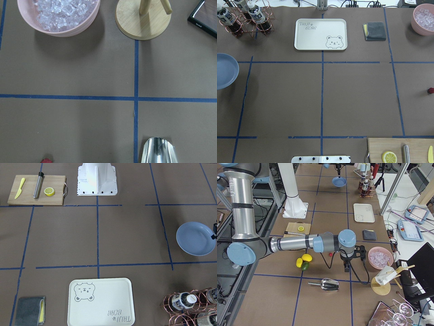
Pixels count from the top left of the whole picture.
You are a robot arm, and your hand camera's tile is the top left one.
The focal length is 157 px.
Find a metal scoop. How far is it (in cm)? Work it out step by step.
Pixel: (159, 151)
Endpoints: (142, 150), (175, 150)
Size in the image = 175 - 142 = 33 px
Real size ≈ 7.7 cm
Depth = focal length · real size / size in the image = 157 · 7.7 / 33 = 36.6 cm
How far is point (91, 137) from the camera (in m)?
0.408
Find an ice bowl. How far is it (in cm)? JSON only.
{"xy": [59, 15], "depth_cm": 39.3}
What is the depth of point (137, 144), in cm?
39.6
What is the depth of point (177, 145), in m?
0.387
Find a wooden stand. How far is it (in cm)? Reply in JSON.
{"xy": [143, 20], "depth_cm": 41.9}
